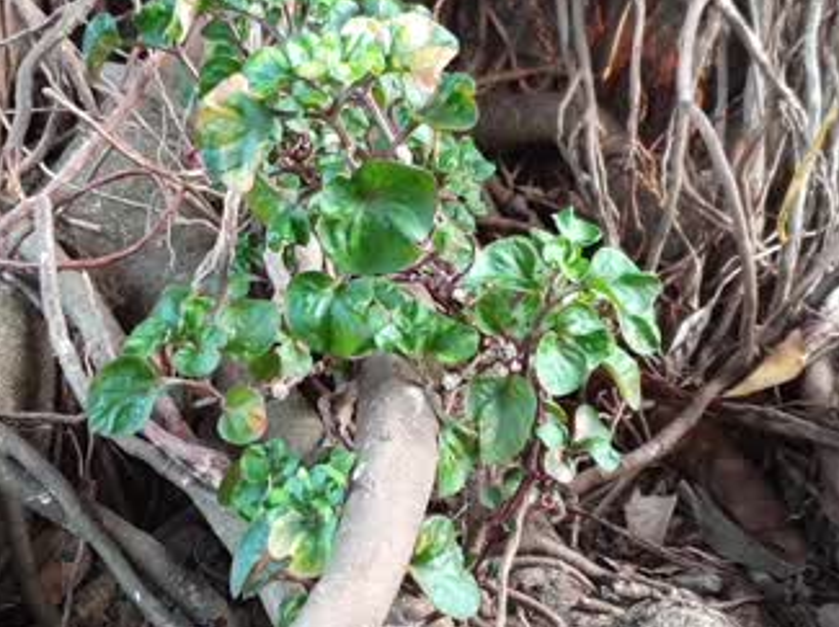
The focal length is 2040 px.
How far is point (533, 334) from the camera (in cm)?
114.5
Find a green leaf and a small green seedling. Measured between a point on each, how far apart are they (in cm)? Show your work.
Green leaf: at (378, 218), depth ≈ 106.9 cm
Small green seedling: at (352, 241), depth ≈ 107.2 cm
Offset in the image plane ≈ 1.8 cm
Depth offset = 107.2 − 106.9 = 0.3 cm
Straight-line distance = √(offset in the image plane² + depth offset²) = √(1.8² + 0.3²) = 1.8 cm
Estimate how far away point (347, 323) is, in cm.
111.2
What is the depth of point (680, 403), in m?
1.523
